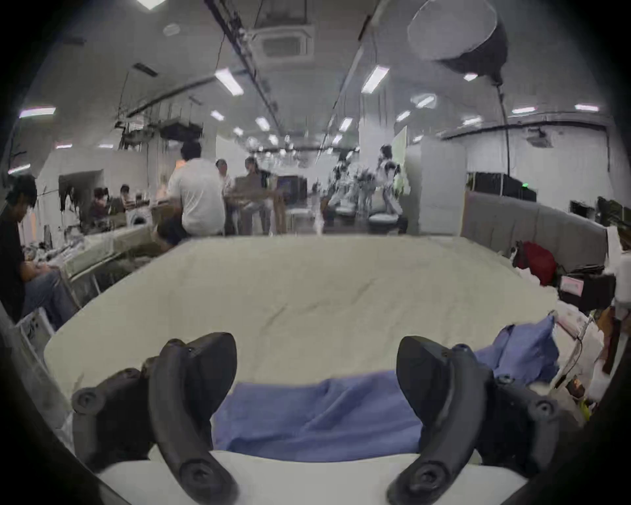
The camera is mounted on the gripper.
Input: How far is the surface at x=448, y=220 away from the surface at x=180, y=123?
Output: 766.0 cm
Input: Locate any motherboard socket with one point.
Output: not in view
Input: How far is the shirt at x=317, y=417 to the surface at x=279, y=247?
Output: 79.6 cm
